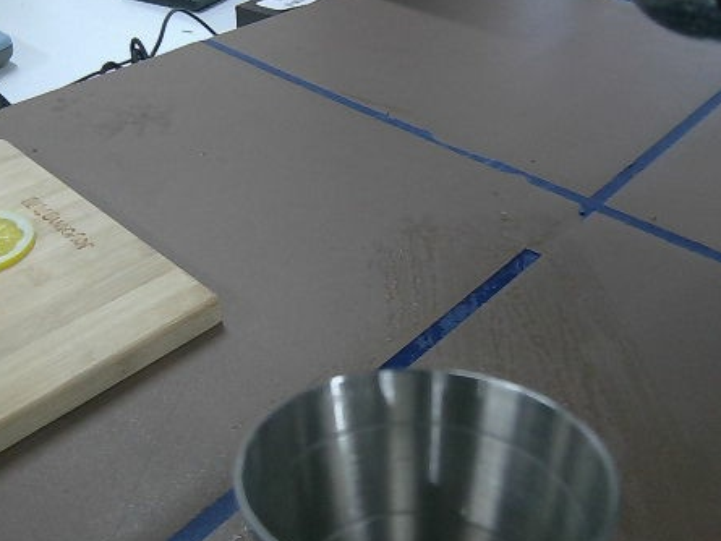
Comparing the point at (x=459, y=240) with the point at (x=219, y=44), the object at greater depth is the point at (x=219, y=44).
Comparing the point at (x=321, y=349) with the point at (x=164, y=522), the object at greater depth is the point at (x=321, y=349).
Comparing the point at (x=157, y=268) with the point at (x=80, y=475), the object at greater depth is the point at (x=157, y=268).
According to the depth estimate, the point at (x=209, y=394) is 0.352 metres from the camera.
